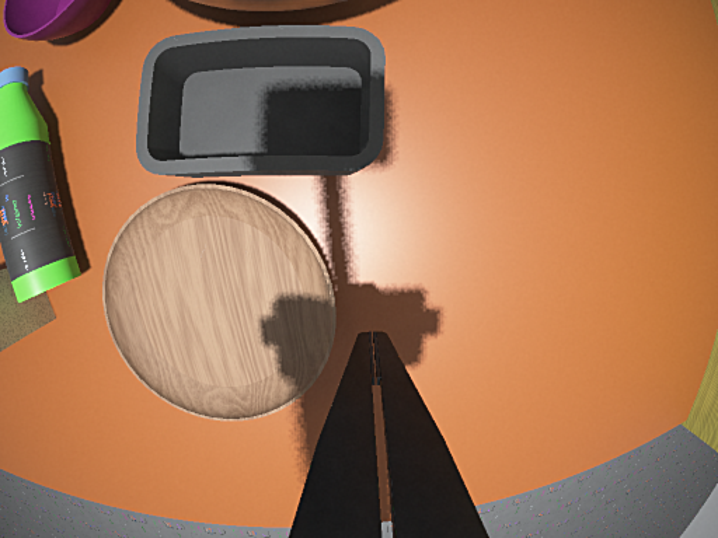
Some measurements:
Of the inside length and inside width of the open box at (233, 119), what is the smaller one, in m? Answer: 0.063 m
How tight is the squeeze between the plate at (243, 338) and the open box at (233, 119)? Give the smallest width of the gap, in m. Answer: 0.005 m
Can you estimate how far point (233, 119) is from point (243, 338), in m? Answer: 0.142 m
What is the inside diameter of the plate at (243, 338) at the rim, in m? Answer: 0.157 m
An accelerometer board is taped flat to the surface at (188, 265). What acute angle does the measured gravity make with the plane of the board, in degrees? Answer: 90°
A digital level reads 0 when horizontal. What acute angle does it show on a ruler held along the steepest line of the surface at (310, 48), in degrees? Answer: 90°
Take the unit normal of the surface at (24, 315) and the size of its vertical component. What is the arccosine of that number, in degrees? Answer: 90°
